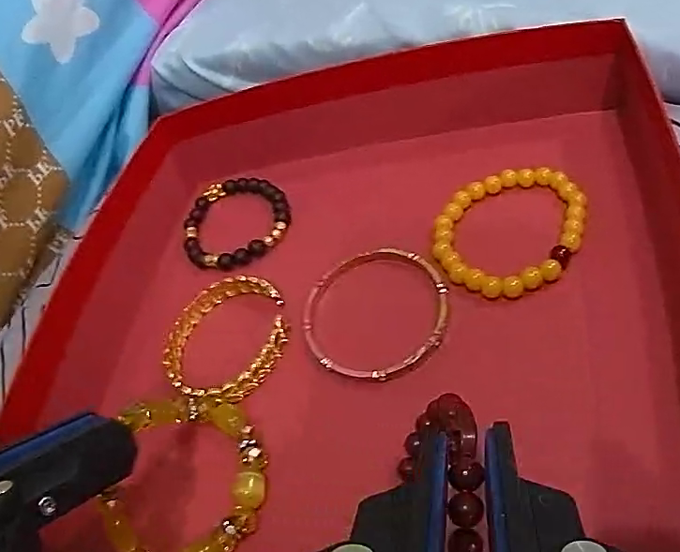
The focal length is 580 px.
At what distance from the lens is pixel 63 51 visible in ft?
1.19

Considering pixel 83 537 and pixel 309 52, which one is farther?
pixel 309 52

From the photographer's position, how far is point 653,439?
0.470ft

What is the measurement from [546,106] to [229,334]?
173mm

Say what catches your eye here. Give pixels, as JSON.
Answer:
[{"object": "orange bead bracelet", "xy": [511, 233]}, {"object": "rose-gold bangle", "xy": [377, 325]}, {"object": "gold open bangle", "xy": [227, 349]}, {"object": "yellow crystal bracelet", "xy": [192, 499]}, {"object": "dark red bead bracelet", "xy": [460, 517]}]

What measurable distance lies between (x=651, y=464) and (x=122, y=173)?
25.8cm

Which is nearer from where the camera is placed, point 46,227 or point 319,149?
point 319,149

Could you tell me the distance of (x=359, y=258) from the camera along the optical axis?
235 millimetres

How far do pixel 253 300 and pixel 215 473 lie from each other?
7.7 cm

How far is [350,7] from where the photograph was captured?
33.4 centimetres

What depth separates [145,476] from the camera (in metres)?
0.21

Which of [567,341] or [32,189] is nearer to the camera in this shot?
[567,341]

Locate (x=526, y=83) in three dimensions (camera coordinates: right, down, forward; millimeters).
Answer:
(81, -88, 243)

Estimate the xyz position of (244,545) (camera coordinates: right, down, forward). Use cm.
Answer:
(-3.4, 8.6, 17.4)

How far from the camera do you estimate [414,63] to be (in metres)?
0.25

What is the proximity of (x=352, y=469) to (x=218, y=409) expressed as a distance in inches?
2.36

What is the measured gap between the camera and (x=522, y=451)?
159mm

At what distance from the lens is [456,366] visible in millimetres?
187
